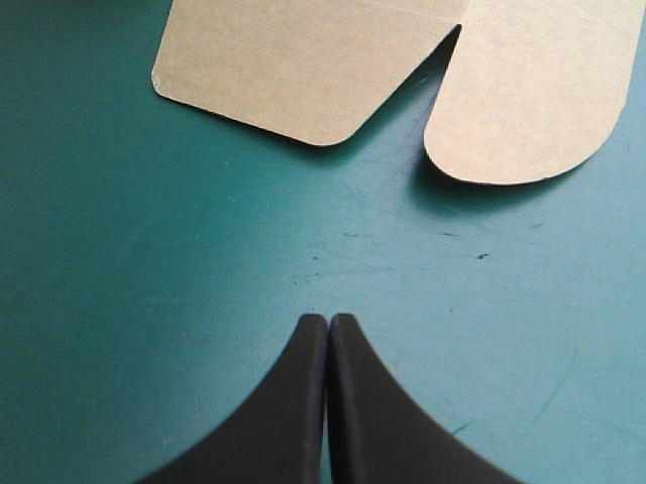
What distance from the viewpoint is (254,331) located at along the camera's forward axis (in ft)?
0.72

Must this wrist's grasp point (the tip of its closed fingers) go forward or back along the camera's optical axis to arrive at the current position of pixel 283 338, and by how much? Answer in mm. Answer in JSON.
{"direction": "forward", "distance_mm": 96}

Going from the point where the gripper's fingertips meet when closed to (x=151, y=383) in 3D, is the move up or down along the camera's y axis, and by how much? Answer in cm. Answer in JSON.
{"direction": "down", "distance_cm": 3.8}

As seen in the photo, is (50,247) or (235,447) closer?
(235,447)

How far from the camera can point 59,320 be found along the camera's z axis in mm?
223

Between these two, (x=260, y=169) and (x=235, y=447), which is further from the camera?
(x=260, y=169)

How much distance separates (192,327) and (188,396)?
29mm

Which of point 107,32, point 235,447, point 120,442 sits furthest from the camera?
point 107,32

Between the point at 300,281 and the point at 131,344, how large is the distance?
0.08 m

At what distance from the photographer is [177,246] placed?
23.8 centimetres

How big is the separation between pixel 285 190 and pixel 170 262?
6.5 cm

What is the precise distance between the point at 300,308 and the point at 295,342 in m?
0.12

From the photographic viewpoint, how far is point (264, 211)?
0.805 ft

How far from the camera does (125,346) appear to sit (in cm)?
21.8

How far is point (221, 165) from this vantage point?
0.842ft

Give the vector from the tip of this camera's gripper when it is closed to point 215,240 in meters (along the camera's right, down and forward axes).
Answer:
(-0.052, -0.022, 0.117)

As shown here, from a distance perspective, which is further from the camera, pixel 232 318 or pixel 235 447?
pixel 232 318

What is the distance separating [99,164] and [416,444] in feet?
0.77

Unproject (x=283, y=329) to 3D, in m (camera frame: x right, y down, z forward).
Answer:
(-0.017, 0.049, 0.221)

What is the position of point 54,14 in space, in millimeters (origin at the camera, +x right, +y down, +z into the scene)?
(-161, -123, 302)

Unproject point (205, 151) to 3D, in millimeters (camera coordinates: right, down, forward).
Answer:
(-61, -35, 260)

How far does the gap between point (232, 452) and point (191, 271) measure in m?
0.17

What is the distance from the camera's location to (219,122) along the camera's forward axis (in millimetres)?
268

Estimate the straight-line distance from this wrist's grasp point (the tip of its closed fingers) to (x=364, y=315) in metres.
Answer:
0.10

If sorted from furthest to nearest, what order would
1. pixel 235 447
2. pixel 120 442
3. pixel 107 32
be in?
pixel 107 32 → pixel 120 442 → pixel 235 447

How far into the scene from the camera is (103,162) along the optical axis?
0.26 meters

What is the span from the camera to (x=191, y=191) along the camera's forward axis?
0.25m
